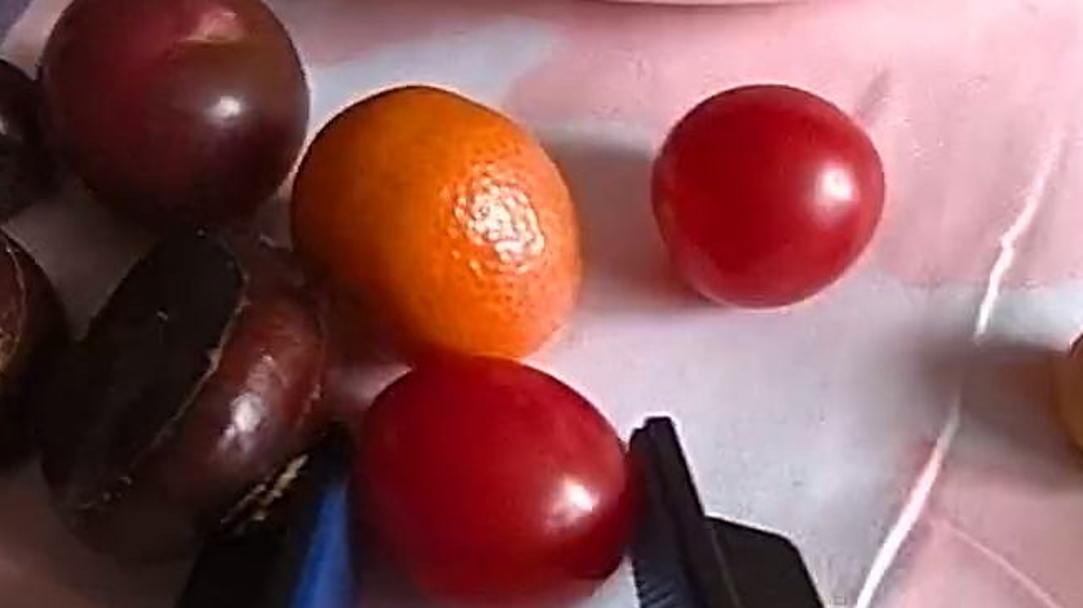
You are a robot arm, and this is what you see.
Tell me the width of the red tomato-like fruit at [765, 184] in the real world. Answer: It's about 3.1cm across.
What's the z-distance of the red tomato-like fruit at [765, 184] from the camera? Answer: 12.8cm or so.
